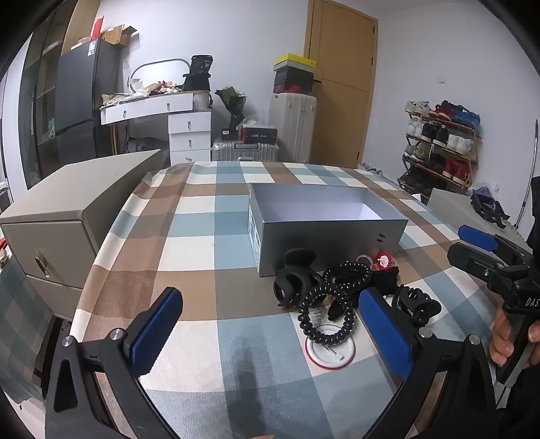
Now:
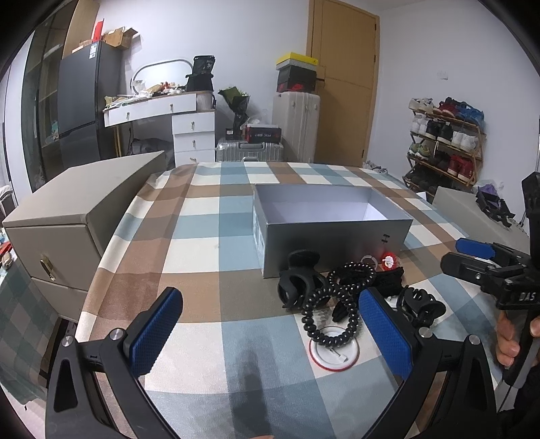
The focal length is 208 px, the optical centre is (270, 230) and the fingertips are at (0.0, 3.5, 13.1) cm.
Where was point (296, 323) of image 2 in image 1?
[292, 321]
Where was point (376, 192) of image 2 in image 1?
[372, 193]
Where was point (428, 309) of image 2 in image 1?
[424, 308]
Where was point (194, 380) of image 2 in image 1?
[191, 379]
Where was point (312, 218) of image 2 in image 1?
[308, 217]
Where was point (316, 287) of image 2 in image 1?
[312, 285]
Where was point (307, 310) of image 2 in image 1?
[304, 308]
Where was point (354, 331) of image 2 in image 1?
[350, 329]
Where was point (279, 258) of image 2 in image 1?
[275, 256]
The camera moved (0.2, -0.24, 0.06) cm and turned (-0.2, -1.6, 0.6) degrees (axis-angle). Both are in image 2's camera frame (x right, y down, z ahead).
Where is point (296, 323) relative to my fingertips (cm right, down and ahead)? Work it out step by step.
Same point in image 1: (292, 321)
Lens distortion: small
Corrected for the turn = (292, 321) rotated by (0.2, 1.6, -0.6) degrees = (299, 320)
Parallax in x = 299 - 296 = 3 px, too small to triangulate
Depth ≈ 16.7 cm
Right of the camera ≈ 2.3 cm
Down from the camera ≈ 8.0 cm
From the fingertips = (right, down, depth) - fingertips = (2.3, 8.0, 16.7) - (0.0, 3.5, 13.1) = (2.3, 4.5, 3.6) cm
Between the fingers? no
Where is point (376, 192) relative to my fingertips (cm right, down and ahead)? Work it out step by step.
Same point in image 1: (372, 193)
Lens distortion: too large to triangulate
Depth ≈ 27.6 cm
Right of the camera ≈ 15.7 cm
Down from the camera ≈ -5.6 cm
From the fingertips = (right, down, depth) - fingertips = (15.7, -5.6, 27.6) - (0.0, 3.5, 13.1) = (15.7, -9.1, 14.5) cm
Between the fingers? no
